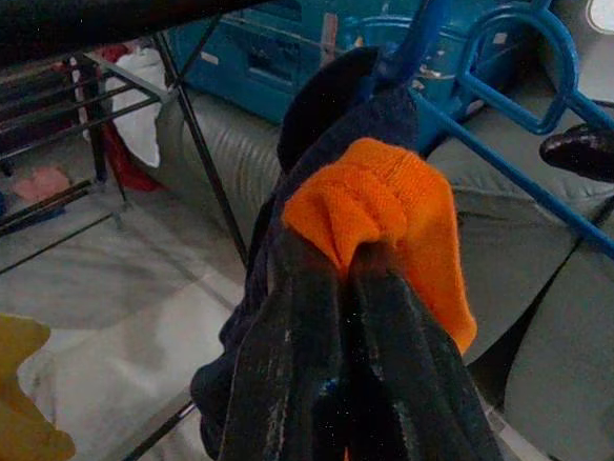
1. Depth difference? pixel (106, 67) vs. pixel (308, 184). Reply in plain English.
I'd say 22.3 in.
2. Locate an orange garment with one point.
(381, 197)
